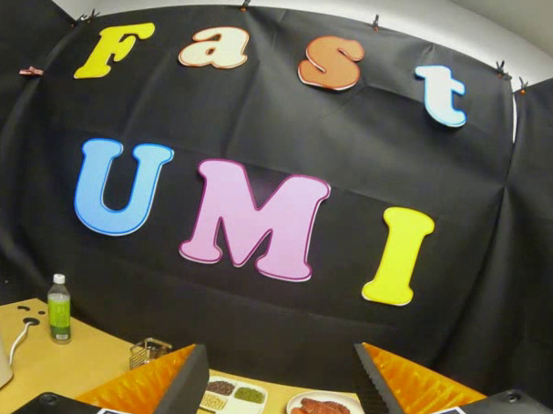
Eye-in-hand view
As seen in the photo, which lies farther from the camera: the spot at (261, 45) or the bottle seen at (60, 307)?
the spot at (261, 45)
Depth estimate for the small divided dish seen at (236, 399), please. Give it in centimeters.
approximately 52 centimeters
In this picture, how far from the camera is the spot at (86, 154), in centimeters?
approximately 80 centimeters
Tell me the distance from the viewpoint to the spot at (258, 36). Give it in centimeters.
approximately 83 centimeters
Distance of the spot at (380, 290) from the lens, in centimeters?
approximately 75 centimeters
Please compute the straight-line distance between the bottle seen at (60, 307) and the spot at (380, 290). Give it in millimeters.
approximately 850 millimeters
